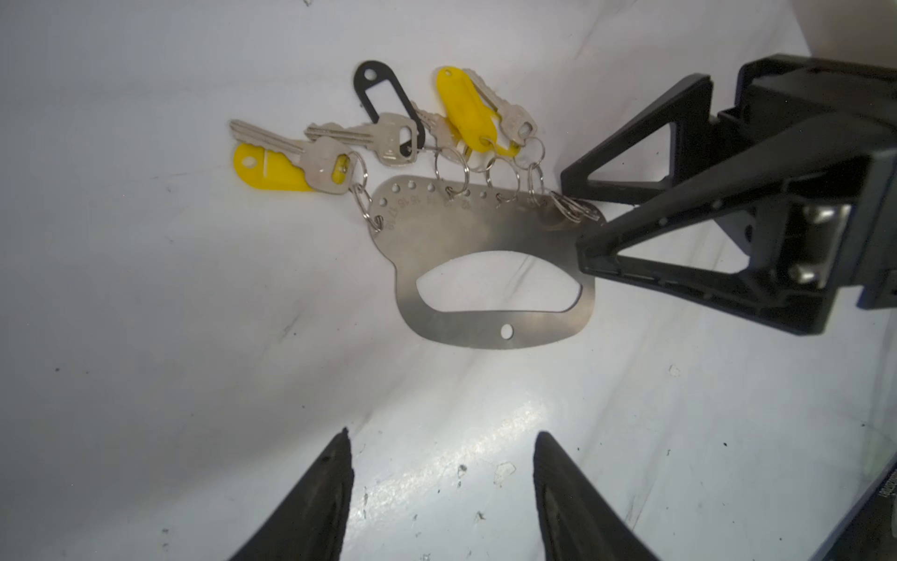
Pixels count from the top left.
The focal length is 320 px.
**Question:** If the robot finishes with the yellow key tag at pixel 263,168 and moves on to the yellow-tagged key at pixel 471,115, is its sideways motion in the image to the left or right? Answer in JSON.
**Answer:** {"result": "right"}

**Question:** Swinging the camera left or right: which one points it more at the yellow key tag at pixel 263,168? Answer in JSON.
**Answer:** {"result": "left"}

